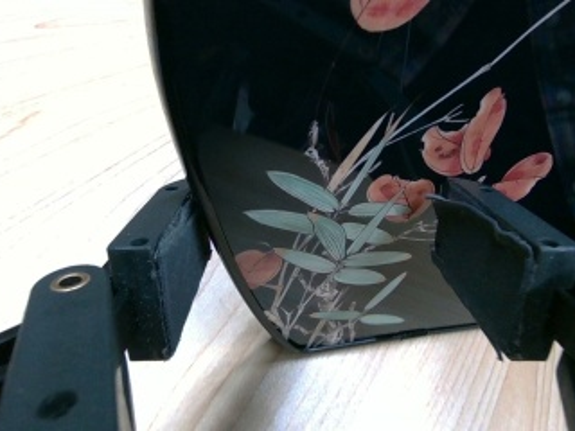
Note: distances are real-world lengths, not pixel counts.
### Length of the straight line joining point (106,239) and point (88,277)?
Approximately 7.7cm.

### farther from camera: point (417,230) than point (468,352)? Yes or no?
no

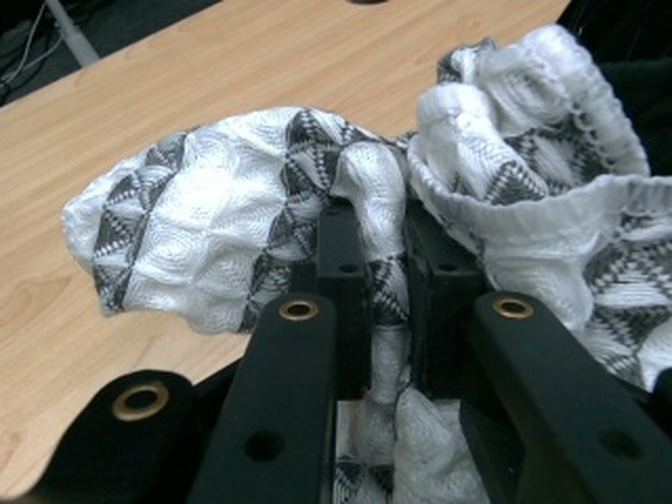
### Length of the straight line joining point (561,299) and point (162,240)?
Approximately 8.2cm.

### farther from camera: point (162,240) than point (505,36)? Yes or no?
no

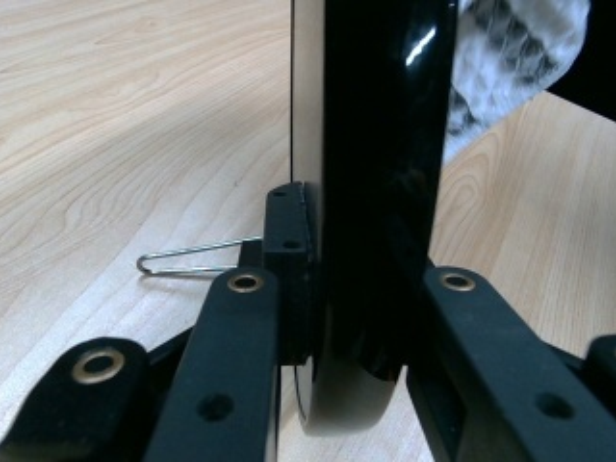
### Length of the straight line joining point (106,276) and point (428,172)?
Approximately 17.3cm.

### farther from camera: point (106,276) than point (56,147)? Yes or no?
no

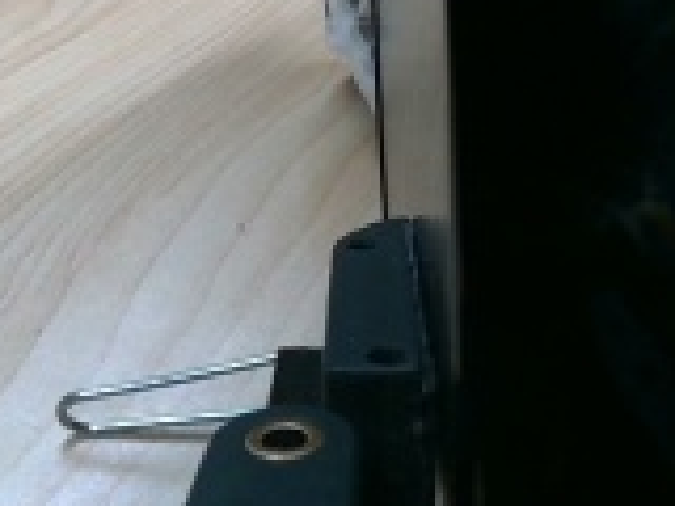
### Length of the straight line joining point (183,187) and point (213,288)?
Approximately 4.1cm.

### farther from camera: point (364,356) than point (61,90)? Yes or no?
no

